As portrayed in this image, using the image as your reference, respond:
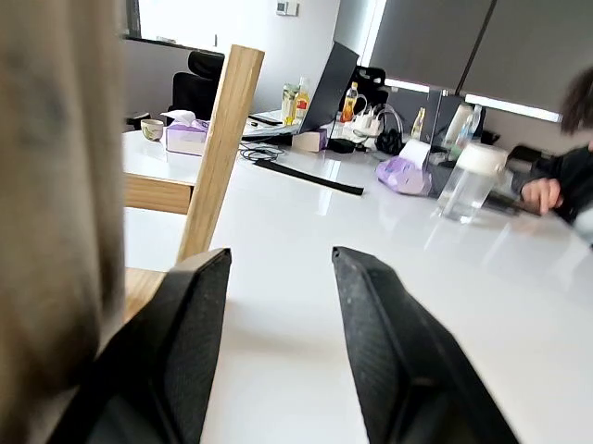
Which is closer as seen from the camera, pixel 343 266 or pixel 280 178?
pixel 343 266

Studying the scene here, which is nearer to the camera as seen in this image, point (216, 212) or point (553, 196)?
point (216, 212)

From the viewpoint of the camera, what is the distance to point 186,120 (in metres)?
0.652

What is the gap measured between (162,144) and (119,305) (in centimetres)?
72.4

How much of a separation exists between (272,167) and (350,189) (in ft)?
0.646

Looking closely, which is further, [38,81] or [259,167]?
[259,167]

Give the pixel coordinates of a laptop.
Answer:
(325, 88)

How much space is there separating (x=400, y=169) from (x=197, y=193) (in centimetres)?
63.6

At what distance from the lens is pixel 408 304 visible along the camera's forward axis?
2.58 inches

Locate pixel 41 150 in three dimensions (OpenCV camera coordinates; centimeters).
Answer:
(-4.4, -1.6, 4.9)

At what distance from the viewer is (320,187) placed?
2.119 ft

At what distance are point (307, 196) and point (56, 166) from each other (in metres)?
0.542

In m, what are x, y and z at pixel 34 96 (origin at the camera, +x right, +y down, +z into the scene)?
(-0.043, -0.024, 0.046)

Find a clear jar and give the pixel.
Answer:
(467, 180)

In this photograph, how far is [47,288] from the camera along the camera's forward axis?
0.055 meters

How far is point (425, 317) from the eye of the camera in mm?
63

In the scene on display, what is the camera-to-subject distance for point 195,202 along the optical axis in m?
0.171

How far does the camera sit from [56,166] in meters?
0.052

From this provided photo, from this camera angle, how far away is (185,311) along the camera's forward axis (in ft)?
0.207
